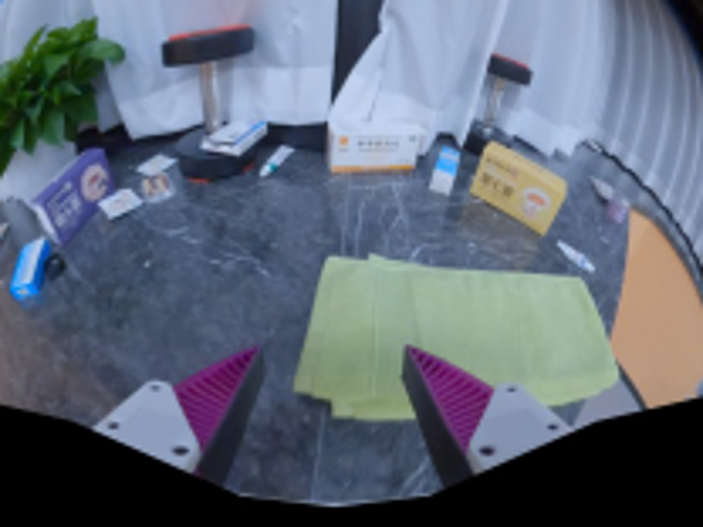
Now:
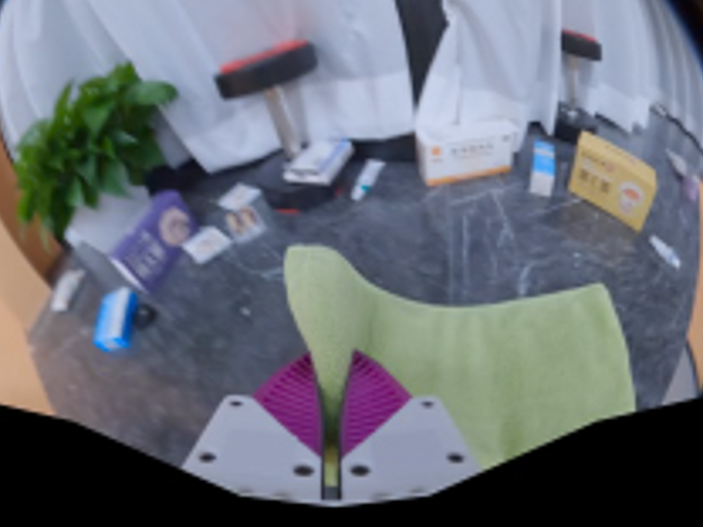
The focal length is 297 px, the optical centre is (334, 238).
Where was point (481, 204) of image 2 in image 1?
[379, 193]
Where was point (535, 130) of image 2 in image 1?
[447, 140]
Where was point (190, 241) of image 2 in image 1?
[106, 199]
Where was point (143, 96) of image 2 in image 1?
[96, 51]
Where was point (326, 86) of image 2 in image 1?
[255, 70]
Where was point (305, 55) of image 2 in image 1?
[245, 38]
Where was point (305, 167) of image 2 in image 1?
[222, 139]
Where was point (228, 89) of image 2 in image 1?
[170, 56]
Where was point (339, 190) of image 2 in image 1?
[249, 168]
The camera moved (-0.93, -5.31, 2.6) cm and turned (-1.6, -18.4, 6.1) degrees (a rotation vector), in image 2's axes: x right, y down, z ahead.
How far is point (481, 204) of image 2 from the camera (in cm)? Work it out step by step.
In image 1: (379, 193)
Lens distortion: too large to triangulate
Depth by eye ≈ 41.6 cm
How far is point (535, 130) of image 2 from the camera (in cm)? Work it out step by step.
In image 1: (447, 140)
Lens distortion: too large to triangulate
Depth by eye ≈ 53.0 cm
